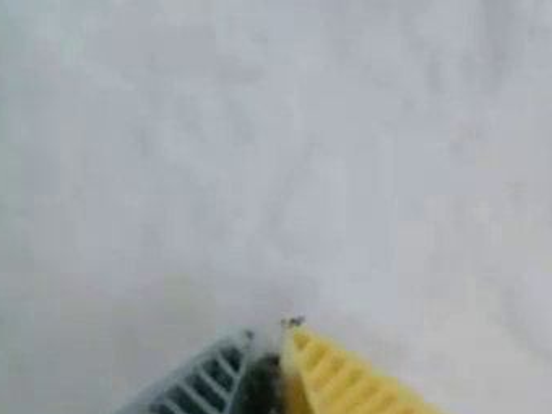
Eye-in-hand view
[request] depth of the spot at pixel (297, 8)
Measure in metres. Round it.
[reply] 0.15 metres
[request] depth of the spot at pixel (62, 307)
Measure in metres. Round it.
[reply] 0.15 metres
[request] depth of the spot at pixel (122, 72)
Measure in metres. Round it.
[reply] 0.15 metres
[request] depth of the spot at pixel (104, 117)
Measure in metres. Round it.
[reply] 0.15 metres
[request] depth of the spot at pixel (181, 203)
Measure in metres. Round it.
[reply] 0.15 metres
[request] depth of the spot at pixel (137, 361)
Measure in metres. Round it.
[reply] 0.14 metres
